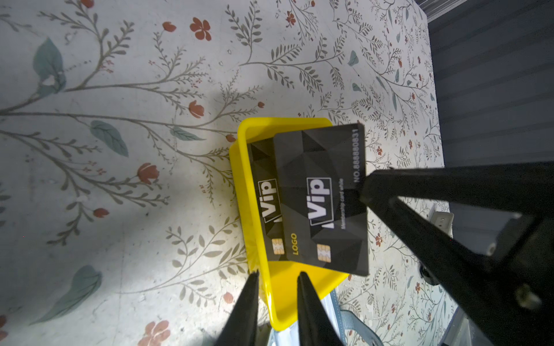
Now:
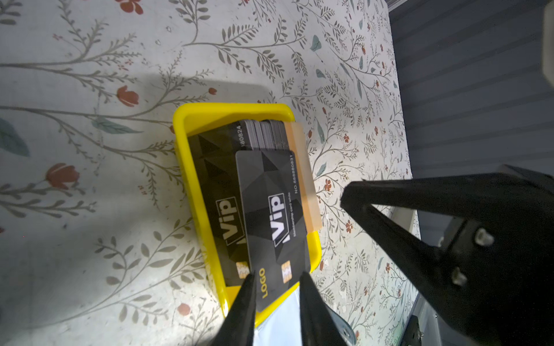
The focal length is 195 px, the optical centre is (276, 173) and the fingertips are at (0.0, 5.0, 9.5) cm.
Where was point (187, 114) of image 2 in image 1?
[249, 125]
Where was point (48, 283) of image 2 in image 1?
[133, 259]
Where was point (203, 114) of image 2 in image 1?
[259, 127]
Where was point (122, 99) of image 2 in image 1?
[192, 112]
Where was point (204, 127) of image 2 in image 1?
[256, 137]
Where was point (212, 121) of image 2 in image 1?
[264, 133]
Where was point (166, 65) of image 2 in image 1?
[225, 83]
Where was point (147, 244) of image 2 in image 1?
[203, 236]
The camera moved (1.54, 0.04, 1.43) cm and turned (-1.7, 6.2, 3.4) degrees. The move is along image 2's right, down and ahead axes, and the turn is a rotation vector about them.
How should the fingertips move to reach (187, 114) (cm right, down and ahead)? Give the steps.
Match in image 1: (249, 125)
Lens distortion: small
Without the rotation = (249, 125) rotated by (1.7, -6.2, -3.4) degrees = (224, 120)
Parallax in x = 224 − 187 = 37 px
Pixels from centre = 224 − 276 = -52 px
Depth = (focal length × move right − pixels from centre × move ahead) ÷ parallax = (195 × 1.54 − (-52) × 1.43) ÷ 37 = (300.3 − (-74.36)) ÷ 37 = 374.66 ÷ 37 = 10.1 cm
Right of the camera ≈ -4.6 cm
Down from the camera ≈ -2.9 cm
Offset = (right, down, depth) − fingertips = (-4.6, -2.9, 10.1) − (0.0, 5.0, 9.5) = (-4.6, -7.9, 0.6) cm
Would closing now pinch that exact spot? no
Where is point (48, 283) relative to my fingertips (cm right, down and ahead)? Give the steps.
Match in image 1: (133, 259)
Lens distortion: small
Without the rotation = (133, 259) rotated by (1.7, -6.2, -3.4) degrees = (106, 269)
Parallax in x = 106 − 48 = 58 px
Pixels from centre = 106 − 276 = -170 px
Depth = (focal length × move right − pixels from centre × move ahead) ÷ parallax = (195 × 1.54 − (-170) × 1.43) ÷ 58 = (300.3 − (-243.1)) ÷ 58 = 543.4 ÷ 58 = 9.4 cm
Right of the camera ≈ -11.0 cm
Down from the camera ≈ 5.0 cm
Offset = (right, down, depth) − fingertips = (-11.0, 5.0, 9.4) − (0.0, 5.0, 9.5) = (-11.0, 0.0, -0.1) cm
Would closing now pinch that exact spot? no
